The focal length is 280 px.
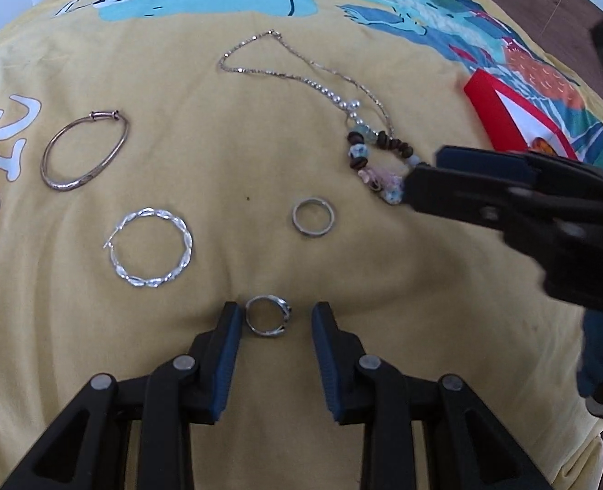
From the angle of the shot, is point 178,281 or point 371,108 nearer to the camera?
point 178,281

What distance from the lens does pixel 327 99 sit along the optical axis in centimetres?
18.0

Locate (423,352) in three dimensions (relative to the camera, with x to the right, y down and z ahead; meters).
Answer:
(0.061, 0.053, 0.121)

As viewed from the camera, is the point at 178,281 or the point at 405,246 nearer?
the point at 178,281

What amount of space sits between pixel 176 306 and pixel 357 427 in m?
0.09

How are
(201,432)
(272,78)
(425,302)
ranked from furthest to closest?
(272,78)
(425,302)
(201,432)

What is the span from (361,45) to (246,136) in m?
0.20

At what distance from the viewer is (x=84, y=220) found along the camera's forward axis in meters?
0.11

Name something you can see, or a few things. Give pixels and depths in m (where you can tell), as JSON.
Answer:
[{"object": "twisted hoop", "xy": [151, 249]}, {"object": "yellow bed cover", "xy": [236, 158], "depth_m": 0.144}, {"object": "plain ring", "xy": [314, 217]}, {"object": "small ring", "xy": [269, 315]}]

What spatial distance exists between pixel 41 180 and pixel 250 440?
180 mm

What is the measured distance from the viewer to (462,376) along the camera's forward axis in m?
0.12

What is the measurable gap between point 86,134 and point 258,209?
5.07 inches

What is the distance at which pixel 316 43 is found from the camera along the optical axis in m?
0.22

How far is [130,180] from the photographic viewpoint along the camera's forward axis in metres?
0.12

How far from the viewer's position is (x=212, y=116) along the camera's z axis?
0.15 meters

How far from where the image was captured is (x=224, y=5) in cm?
23.8

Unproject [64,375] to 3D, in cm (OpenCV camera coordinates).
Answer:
(-9.7, 5.7, 7.6)

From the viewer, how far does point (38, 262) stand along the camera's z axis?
92 mm
